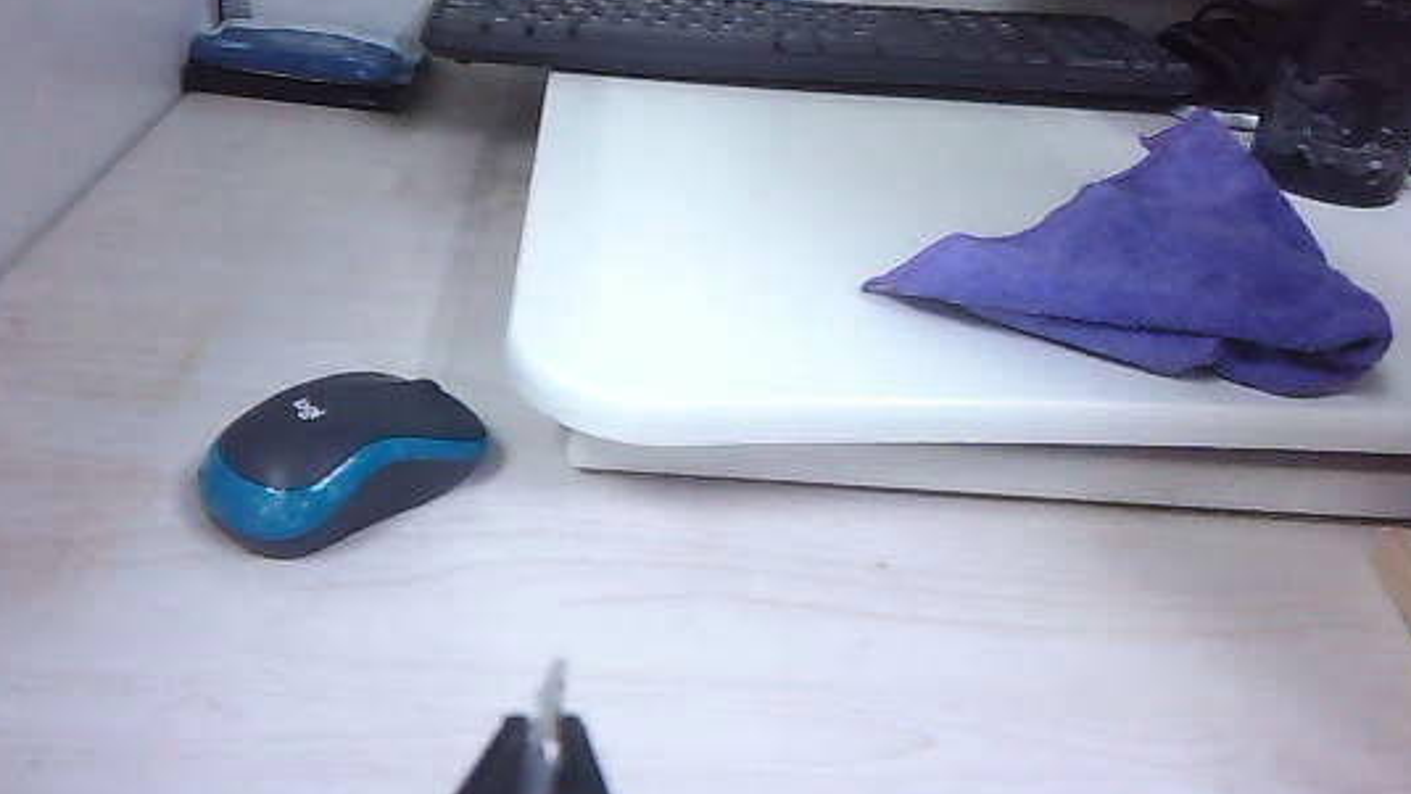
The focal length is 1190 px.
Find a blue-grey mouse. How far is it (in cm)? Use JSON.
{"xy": [341, 452], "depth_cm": 37.1}
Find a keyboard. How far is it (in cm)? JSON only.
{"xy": [663, 35], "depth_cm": 67.8}
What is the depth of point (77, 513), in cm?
38.0
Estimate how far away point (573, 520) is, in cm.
40.3
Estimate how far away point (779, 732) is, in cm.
33.3
